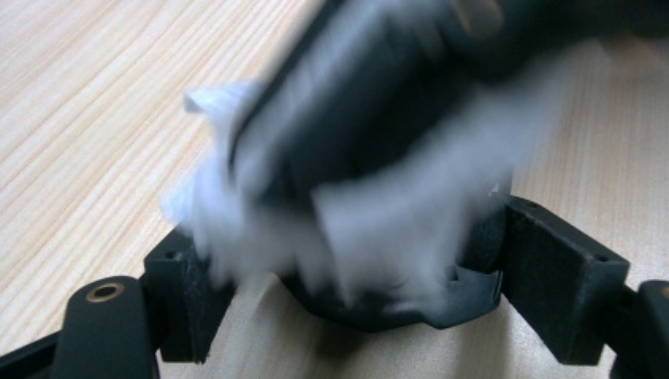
1. Guess how far the spot at (279, 32) is from the lens. (Unit: centimeters) Round it. Tell me briefly.
Somewhere near 18 cm.
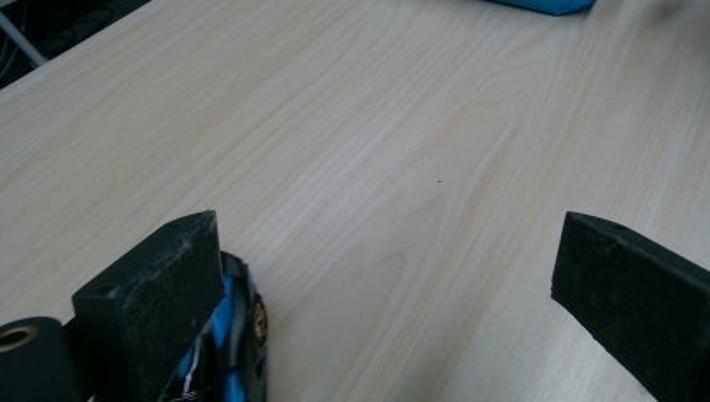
2. Guess how far the spot at (377, 270) is from the lens. (Unit: centimeters) Round it. Tell me briefly.
Somewhere near 19 cm.
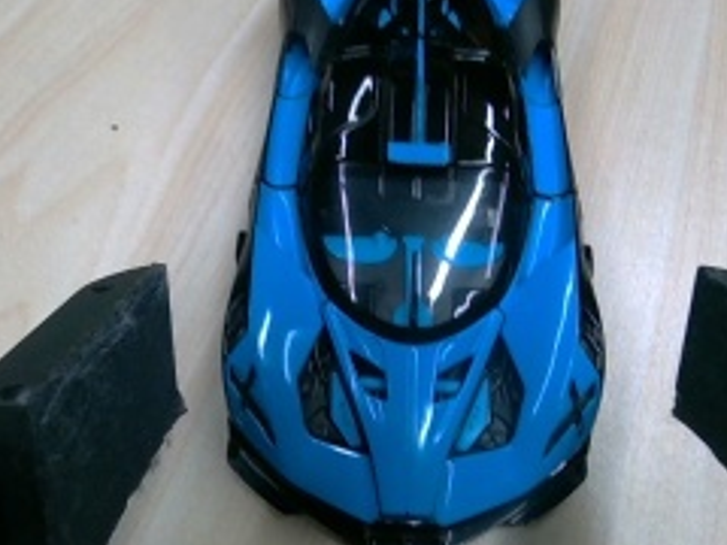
3. Guess how far the spot at (119, 283) is from the lens. (Unit: centimeters) Round it. Tell me briefly.
Somewhere near 9 cm.
